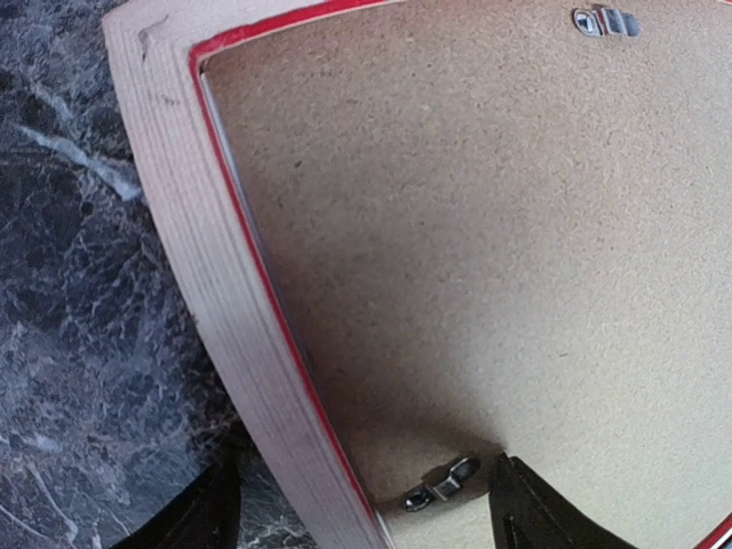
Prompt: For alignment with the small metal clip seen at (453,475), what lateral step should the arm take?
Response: Right: 2.3 centimetres

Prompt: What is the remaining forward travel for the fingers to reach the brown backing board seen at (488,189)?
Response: 1.7 centimetres

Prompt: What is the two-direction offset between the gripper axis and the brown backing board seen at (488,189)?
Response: Right: 2.6 centimetres / up: 7.2 centimetres

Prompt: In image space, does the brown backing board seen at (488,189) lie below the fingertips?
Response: No

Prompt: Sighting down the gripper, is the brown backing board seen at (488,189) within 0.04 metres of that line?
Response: No

